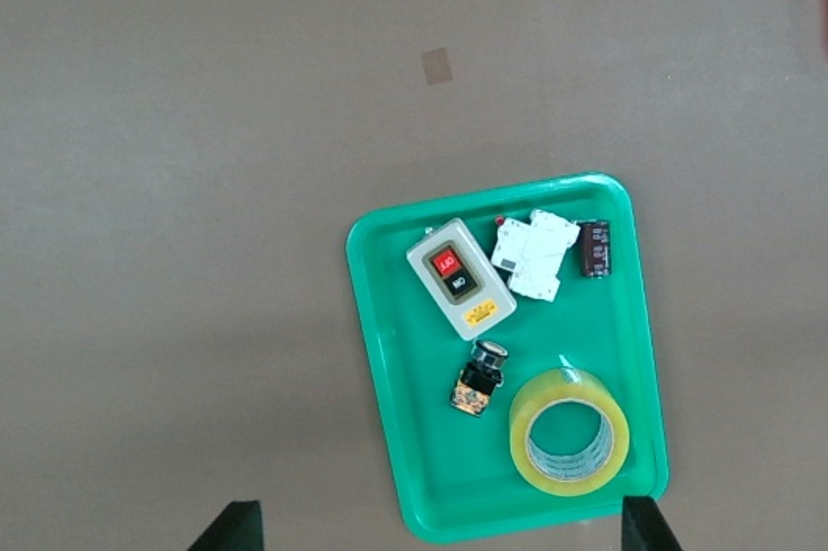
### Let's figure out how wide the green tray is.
around 0.267 meters

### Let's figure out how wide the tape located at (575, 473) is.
around 0.110 meters

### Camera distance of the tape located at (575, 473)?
around 0.577 meters

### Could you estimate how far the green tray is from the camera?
around 0.618 meters

